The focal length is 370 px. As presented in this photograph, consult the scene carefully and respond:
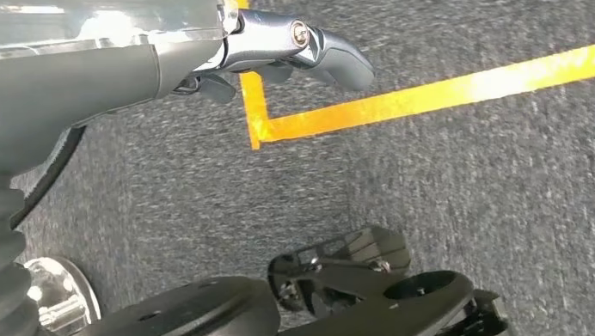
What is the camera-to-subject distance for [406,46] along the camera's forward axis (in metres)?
0.568

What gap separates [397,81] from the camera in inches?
22.72

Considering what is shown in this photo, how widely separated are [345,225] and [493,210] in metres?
0.220

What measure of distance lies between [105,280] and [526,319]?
812 mm

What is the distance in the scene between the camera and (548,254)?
53.4cm

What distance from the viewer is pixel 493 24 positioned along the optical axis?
52.9 centimetres

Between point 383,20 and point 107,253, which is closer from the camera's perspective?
point 383,20

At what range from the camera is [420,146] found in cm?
57.5

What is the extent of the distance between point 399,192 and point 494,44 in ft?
0.812

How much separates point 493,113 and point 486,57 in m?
0.080

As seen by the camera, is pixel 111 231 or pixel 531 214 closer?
pixel 531 214

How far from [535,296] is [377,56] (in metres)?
0.417

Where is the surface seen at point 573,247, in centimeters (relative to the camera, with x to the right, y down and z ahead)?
(37.6, 10.9, 52.3)

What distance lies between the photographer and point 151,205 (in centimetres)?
75.5

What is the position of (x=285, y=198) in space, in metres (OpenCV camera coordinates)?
(-0.021, 0.054, 0.655)

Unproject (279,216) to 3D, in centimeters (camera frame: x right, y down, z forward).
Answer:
(-3.4, 8.7, 66.3)

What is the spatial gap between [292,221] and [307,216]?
2.9 centimetres

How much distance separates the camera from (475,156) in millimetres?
553

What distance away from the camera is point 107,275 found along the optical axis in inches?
32.00

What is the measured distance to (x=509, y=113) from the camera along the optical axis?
533 millimetres
